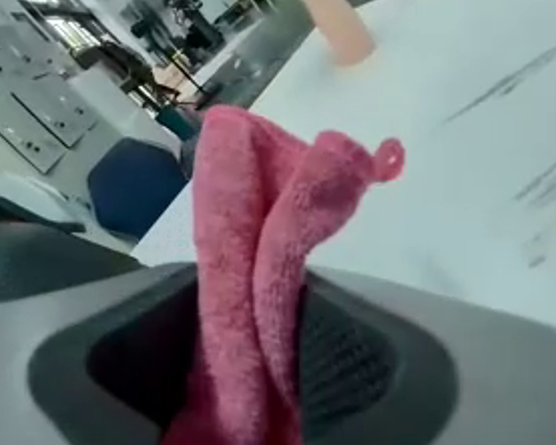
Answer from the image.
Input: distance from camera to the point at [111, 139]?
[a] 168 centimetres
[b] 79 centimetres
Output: a
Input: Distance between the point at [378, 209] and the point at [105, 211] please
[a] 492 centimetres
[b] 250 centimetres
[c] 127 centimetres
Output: c
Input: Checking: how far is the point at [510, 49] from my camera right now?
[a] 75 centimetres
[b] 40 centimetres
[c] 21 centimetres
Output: c
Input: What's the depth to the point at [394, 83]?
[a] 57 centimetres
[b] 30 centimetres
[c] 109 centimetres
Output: b
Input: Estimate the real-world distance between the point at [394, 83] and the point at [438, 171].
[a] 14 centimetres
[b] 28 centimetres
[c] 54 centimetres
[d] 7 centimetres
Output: a
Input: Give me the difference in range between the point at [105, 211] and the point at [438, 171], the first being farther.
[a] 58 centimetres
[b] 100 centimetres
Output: b
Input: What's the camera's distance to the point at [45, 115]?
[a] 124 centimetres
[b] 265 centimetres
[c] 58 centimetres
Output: a
